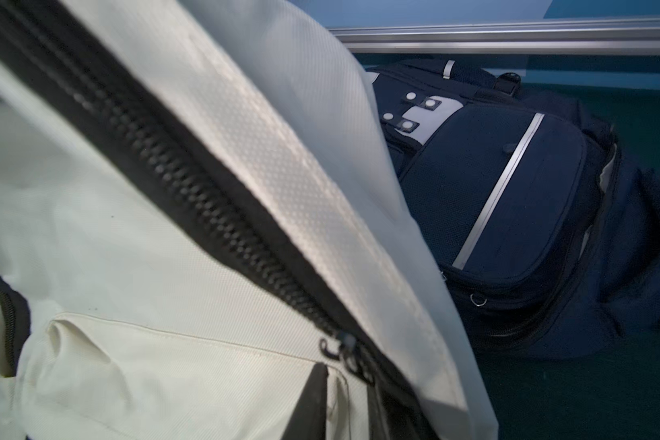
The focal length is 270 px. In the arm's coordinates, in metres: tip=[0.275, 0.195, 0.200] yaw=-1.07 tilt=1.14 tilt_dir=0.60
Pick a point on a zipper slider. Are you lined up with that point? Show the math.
Zipper slider: pixel (343, 352)
Going straight down, the gripper lands at: (343, 387)
Error right in the picture ≈ 0.006 m
Error up in the picture ≈ 0.002 m
Picture right, in the arm's axes = (cos(yaw), sin(yaw)) = (cos(-1.07), sin(-1.07)) = (0.480, -0.877)
Picture up, in the arm's axes = (-sin(yaw), cos(yaw)) = (0.877, 0.480)
Move = error right * picture right + error up * picture up = 0.006 * (0.480, -0.877) + 0.002 * (0.877, 0.480) = (0.005, -0.004) m
Target = tip + move = (0.275, 0.195) + (0.005, -0.004) = (0.280, 0.191) m
Distance to move = sqrt(0.005^2 + (-0.004)^2) = 0.006 m
Lined up (within 0.02 m)? 0.006 < 0.02, so yes
